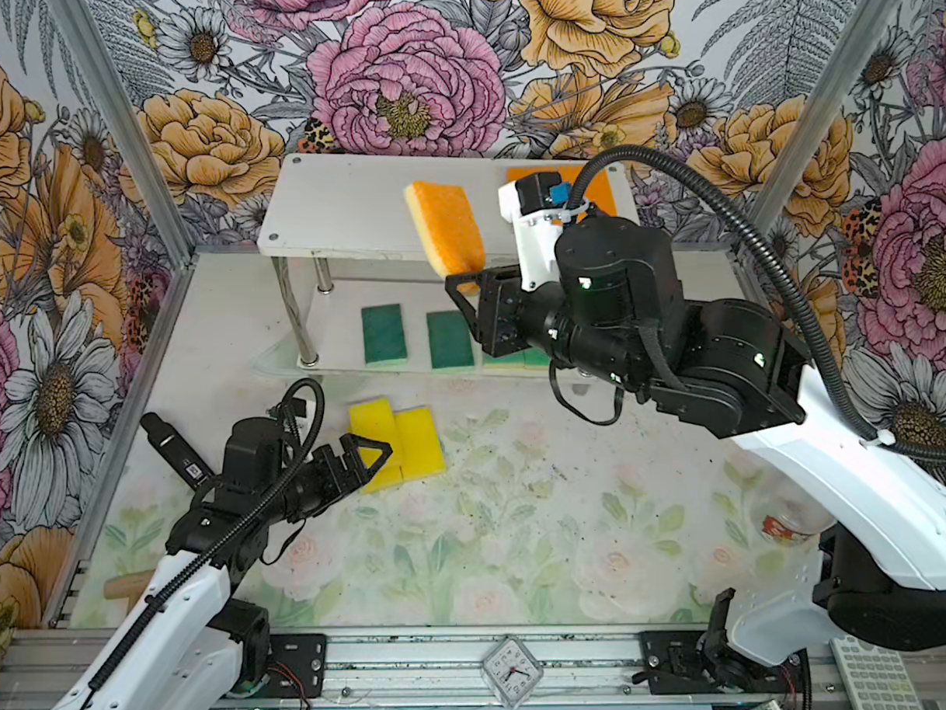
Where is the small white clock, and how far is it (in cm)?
(509, 669), 73.6 cm
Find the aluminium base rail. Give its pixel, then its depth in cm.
(387, 691), 74.4 cm
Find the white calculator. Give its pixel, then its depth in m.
(875, 695), 0.717 m
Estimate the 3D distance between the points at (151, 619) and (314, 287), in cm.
65.2
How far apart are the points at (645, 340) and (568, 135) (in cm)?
76.6
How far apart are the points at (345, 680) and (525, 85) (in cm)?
92.8
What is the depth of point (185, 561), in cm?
55.7
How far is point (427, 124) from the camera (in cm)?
106.9
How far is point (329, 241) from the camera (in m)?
0.764
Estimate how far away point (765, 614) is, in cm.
58.3
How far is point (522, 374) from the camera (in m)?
0.970
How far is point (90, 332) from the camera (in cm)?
95.9
